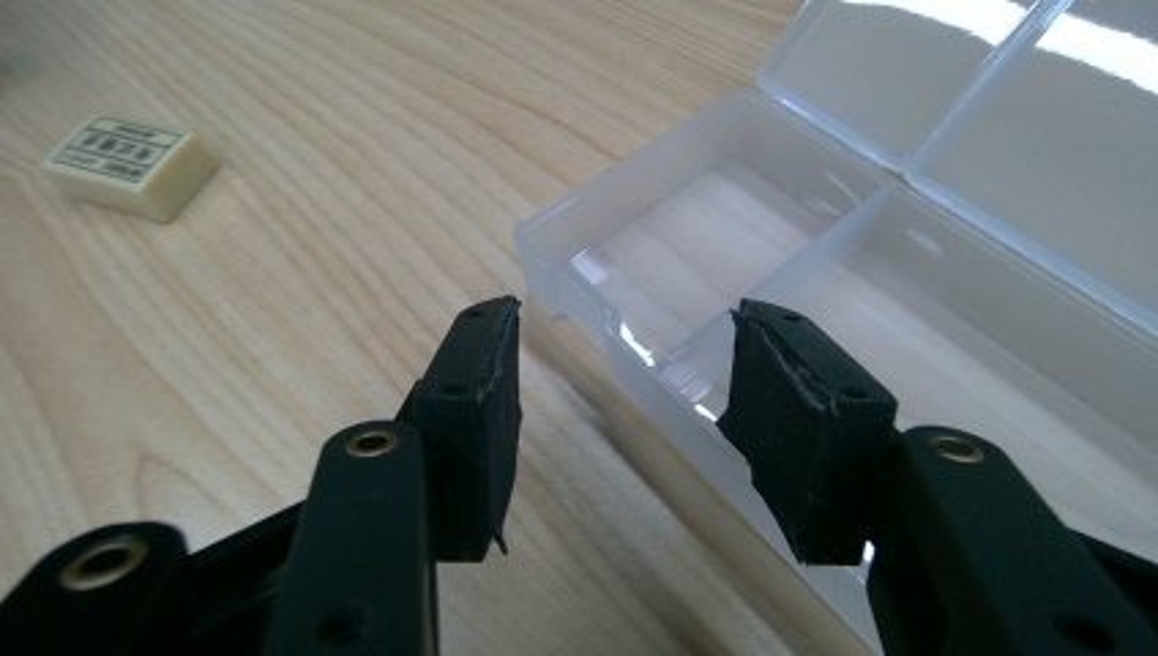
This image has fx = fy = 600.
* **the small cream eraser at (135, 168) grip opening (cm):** 2.3
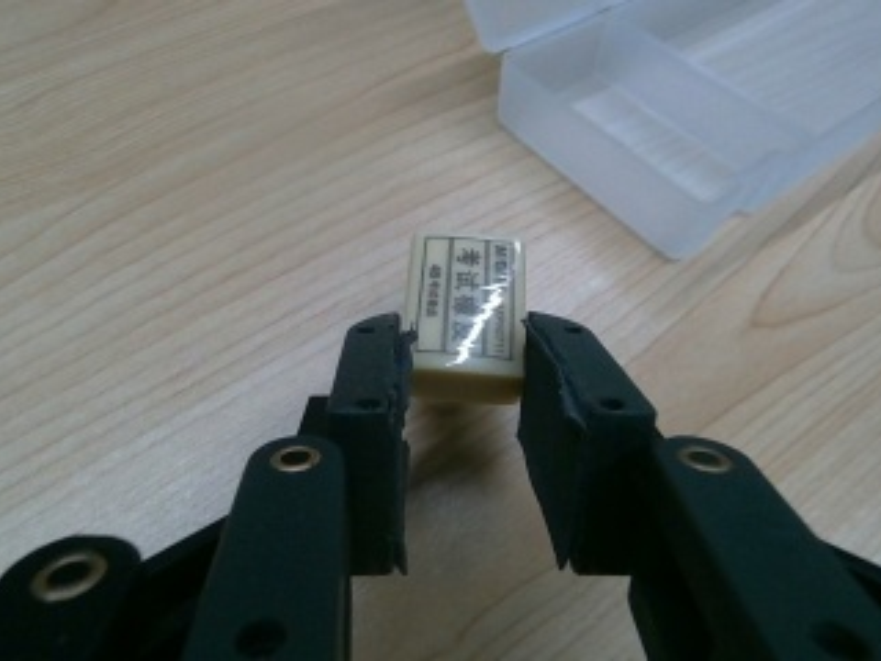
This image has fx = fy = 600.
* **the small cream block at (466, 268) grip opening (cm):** 1.9
